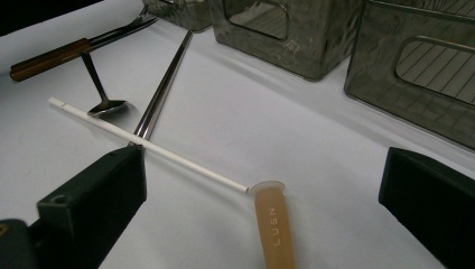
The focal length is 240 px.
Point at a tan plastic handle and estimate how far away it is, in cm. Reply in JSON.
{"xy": [269, 198], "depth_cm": 14.0}
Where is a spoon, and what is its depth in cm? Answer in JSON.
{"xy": [109, 105], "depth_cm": 23.1}
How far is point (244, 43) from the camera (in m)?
0.261
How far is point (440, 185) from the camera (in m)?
0.065
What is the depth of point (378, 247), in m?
0.127
